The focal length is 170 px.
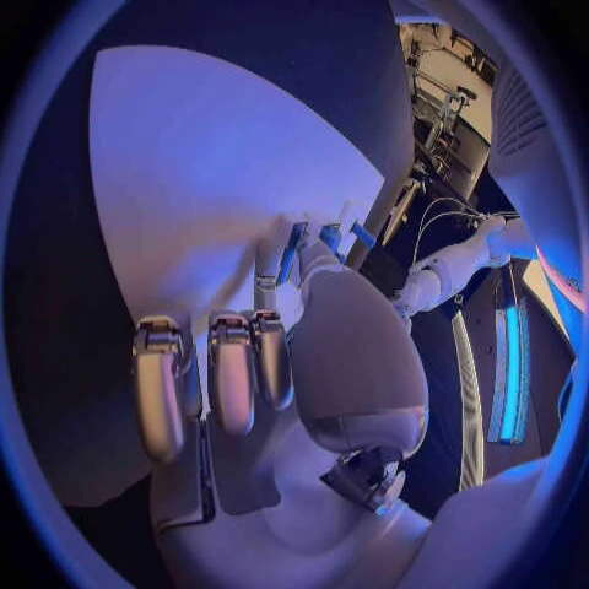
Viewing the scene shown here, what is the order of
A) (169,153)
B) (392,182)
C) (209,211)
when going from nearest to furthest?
(169,153) → (209,211) → (392,182)

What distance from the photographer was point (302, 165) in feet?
0.350

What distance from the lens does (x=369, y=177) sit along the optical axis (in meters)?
0.210

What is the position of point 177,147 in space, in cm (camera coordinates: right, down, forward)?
(-4.6, -4.8, 4.8)

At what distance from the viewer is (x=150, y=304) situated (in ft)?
0.246

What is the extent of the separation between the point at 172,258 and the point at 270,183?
0.069 metres

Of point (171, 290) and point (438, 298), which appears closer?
point (171, 290)

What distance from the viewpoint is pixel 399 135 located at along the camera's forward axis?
0.687ft

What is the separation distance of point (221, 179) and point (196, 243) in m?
0.031

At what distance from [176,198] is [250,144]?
0.144ft

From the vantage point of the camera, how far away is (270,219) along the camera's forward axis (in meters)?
0.116

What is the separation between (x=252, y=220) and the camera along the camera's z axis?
10.4 centimetres

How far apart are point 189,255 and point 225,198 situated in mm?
33

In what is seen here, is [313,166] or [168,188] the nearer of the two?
[168,188]

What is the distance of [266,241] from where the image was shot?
0.418 feet

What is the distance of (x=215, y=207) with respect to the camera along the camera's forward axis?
7.9 cm

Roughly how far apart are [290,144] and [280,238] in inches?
2.36

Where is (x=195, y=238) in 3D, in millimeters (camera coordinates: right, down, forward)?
(-52, -24, 80)

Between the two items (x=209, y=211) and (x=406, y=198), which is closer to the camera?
(x=209, y=211)

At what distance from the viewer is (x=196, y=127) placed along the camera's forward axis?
0.159 ft

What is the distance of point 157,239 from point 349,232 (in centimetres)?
26.3

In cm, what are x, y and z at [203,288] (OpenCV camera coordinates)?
(-6.0, -0.3, 10.3)

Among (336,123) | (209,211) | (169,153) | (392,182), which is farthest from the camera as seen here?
(392,182)
